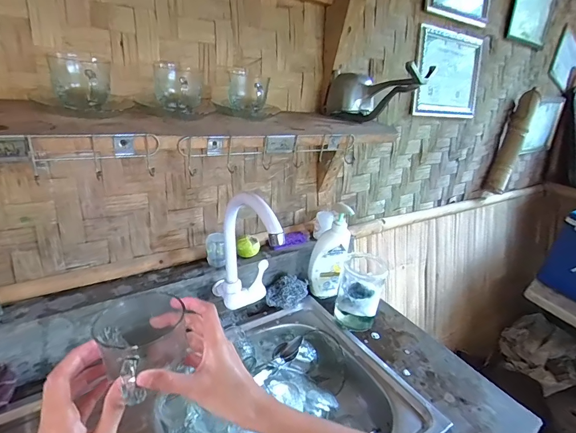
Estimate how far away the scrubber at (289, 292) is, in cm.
84.8
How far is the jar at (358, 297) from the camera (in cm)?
82.0
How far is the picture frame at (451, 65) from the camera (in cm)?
119.5
